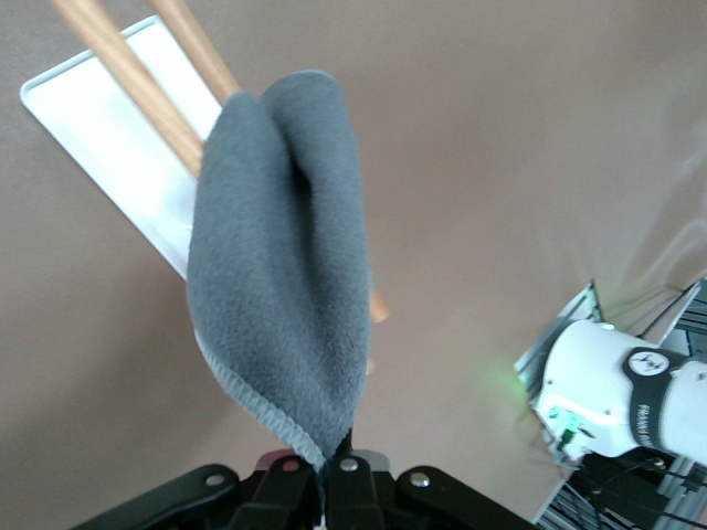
Question: Need the closer of the rods at 130,84 and the spot at 595,113 to the camera.
Answer: the rods at 130,84

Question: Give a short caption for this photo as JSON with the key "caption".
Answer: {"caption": "A robot gripper and a cloth draped over a wooden rod"}

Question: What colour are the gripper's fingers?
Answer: Mostly black

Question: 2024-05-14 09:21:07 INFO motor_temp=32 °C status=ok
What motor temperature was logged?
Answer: 32 °C

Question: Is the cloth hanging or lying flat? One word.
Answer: Hanging

